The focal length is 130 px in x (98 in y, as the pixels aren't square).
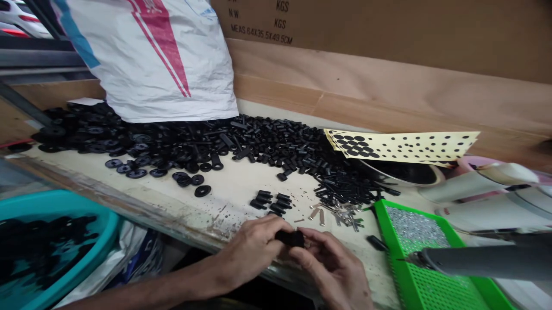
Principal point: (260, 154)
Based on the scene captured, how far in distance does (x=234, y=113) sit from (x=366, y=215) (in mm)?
590

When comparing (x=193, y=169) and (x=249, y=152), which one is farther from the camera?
(x=249, y=152)

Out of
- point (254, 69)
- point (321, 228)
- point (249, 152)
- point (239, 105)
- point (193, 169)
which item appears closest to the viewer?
point (321, 228)

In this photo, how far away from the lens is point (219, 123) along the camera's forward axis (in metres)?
0.505

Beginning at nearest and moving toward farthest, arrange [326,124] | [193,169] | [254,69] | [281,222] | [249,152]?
[281,222], [193,169], [249,152], [254,69], [326,124]

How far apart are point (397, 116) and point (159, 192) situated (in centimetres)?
78.8

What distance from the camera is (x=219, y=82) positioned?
0.422 meters

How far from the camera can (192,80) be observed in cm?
36.3

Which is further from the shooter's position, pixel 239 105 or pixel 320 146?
pixel 239 105

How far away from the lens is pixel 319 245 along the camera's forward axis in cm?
20.5

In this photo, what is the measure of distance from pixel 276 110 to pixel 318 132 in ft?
0.732

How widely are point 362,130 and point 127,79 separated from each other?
2.513 ft

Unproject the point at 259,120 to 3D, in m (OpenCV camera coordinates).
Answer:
(-0.006, -0.194, 0.581)

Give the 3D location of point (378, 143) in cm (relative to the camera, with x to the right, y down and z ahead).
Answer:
(41.4, -5.4, 47.2)

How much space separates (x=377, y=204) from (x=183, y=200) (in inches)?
18.85

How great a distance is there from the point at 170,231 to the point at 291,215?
0.243m

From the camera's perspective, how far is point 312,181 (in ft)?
1.325

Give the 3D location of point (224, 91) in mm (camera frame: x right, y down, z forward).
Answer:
(-122, -280, 447)

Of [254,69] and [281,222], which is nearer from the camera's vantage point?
[281,222]

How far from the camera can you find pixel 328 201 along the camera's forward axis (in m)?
0.351

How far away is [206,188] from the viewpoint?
0.325 meters

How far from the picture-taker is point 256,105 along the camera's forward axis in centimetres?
60.6

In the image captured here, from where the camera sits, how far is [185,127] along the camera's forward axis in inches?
17.72
